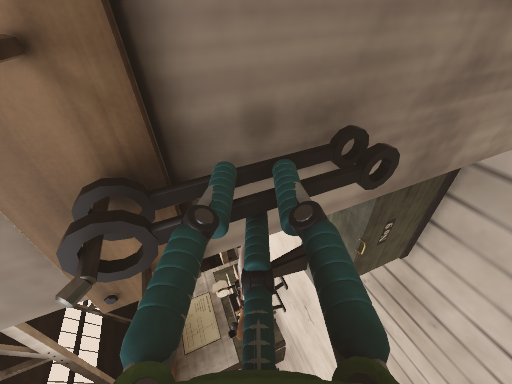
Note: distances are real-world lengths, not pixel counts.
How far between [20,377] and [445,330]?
1121.2 centimetres

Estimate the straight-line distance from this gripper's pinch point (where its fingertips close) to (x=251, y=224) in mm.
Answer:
17

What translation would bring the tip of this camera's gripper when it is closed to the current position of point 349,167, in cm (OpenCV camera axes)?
(6.0, -1.7, 1.4)

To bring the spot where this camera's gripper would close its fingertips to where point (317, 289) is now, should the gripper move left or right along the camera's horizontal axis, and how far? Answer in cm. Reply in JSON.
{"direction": "right", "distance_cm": 1.9}

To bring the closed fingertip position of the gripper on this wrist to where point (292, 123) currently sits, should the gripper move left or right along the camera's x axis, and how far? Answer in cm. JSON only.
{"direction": "right", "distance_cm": 3.0}

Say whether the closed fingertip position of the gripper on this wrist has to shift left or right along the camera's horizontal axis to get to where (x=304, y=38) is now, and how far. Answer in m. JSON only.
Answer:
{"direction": "right", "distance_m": 0.033}

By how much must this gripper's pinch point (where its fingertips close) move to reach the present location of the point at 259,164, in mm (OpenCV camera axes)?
(3, -20, 20)

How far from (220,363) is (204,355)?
473 millimetres

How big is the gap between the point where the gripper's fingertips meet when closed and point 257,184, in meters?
0.077

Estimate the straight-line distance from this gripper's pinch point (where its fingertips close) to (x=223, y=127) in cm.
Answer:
6.3

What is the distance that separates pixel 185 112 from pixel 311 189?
9.5 cm

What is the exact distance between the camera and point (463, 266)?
1.271m

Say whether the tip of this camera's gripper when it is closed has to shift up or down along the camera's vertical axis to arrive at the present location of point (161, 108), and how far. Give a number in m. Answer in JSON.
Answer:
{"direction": "up", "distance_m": 0.054}

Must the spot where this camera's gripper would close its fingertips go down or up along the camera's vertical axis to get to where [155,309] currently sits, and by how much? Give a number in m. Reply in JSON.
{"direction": "down", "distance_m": 0.029}

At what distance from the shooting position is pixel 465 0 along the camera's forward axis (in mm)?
182

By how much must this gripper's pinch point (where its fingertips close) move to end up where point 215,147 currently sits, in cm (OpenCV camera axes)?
(-3.0, -3.5, 4.0)

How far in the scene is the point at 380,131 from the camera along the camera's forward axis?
0.756ft

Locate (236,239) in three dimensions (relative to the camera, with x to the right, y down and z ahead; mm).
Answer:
(-21, 50, 238)

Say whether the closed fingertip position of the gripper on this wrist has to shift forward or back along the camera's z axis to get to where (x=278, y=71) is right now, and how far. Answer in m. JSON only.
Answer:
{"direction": "forward", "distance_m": 0.026}

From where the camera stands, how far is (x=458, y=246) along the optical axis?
49.89 inches
